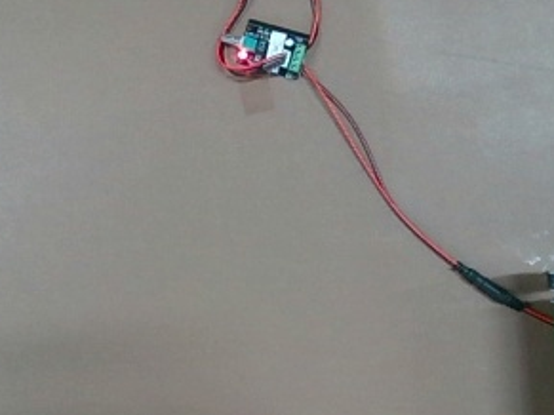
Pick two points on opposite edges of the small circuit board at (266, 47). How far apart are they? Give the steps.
Real size ≈ 4.9 cm
Edges: (240, 40), (303, 58)
Size in the image = sqrt((303 - 240)^2 + (58 - 40)^2) = 66 px
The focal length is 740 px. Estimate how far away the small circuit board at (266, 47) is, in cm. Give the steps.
Distance from the camera = focal length * real size / size in the image = 740 * 4.9 / 66 = 54.9 cm
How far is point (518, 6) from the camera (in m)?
0.55
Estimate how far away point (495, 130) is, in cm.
55.4
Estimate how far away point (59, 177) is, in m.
0.59
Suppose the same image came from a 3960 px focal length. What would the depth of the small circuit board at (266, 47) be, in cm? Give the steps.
Distance from the camera = focal length * real size / size in the image = 3960 * 4.9 / 66 = 294.0 cm
